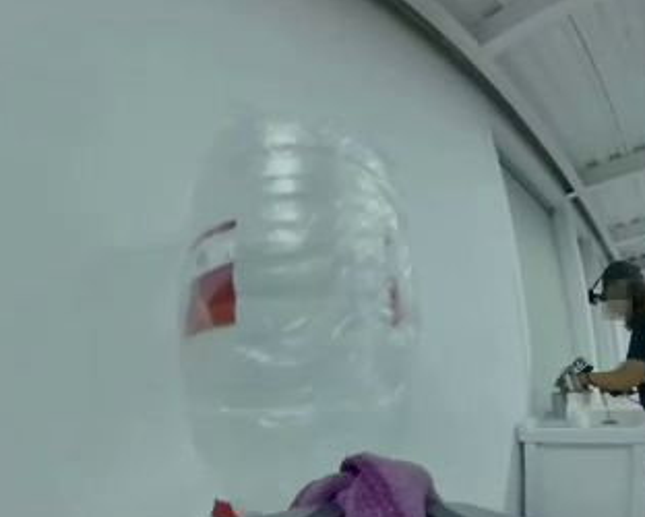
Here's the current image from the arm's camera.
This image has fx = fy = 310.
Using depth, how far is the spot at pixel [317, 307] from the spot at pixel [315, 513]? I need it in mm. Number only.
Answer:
189
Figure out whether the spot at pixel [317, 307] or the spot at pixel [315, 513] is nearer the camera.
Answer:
spot at pixel [315, 513]
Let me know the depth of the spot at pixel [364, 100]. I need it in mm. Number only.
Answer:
1005
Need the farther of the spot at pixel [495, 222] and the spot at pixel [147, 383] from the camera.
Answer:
spot at pixel [495, 222]
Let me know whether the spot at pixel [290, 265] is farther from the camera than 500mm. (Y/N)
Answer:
N.
